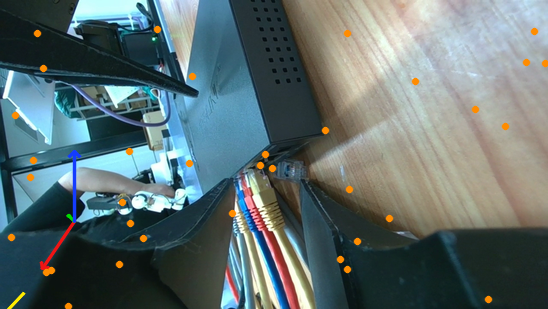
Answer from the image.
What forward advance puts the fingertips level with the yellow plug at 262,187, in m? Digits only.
0.006
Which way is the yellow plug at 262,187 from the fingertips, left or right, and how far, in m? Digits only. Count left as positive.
0.004
